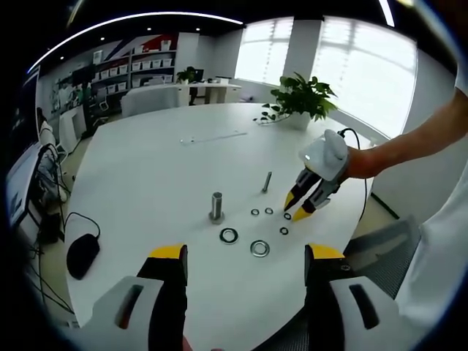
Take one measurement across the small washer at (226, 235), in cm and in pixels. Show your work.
Real span ≈ 3.5 cm
Edges: (219, 235), (238, 235)
Span in pixels = 238 - 219 = 19 px
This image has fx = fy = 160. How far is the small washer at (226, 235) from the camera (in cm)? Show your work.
Depth = focal length * real span / span in pixels = 160 * 3.5 / 19 = 29.5 cm
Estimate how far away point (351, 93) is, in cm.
184.3
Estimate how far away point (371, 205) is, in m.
1.575
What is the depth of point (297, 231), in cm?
31.0
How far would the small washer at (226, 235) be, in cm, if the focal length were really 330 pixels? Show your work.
Depth = focal length * real span / span in pixels = 330 * 3.5 / 19 = 60.8 cm
